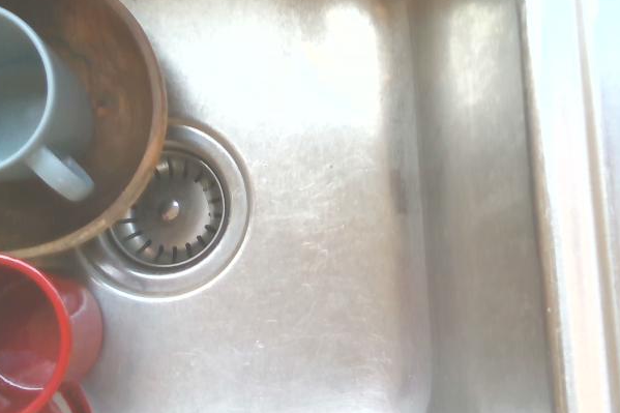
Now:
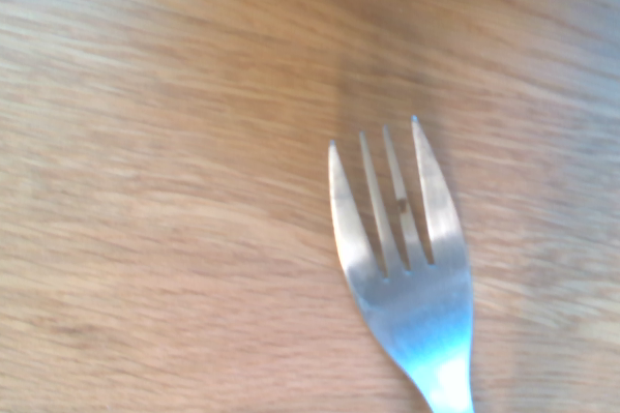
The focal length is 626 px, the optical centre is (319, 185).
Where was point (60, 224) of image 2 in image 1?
out of view
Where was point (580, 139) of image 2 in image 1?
out of view
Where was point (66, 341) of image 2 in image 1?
out of view
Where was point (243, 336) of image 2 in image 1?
out of view
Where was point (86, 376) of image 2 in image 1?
out of view
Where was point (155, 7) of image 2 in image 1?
out of view
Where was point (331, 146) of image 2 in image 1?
out of view
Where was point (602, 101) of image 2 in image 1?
out of view
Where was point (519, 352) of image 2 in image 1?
out of view
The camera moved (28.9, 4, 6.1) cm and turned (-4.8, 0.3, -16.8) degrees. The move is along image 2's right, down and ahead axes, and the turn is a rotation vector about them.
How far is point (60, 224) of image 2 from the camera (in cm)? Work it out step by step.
Same point in image 1: out of view, so can't triangulate
Depth by eye ~ 15.5 cm
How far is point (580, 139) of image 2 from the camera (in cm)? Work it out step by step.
Same point in image 1: out of view, so can't triangulate
Depth by eye ~ 15.4 cm
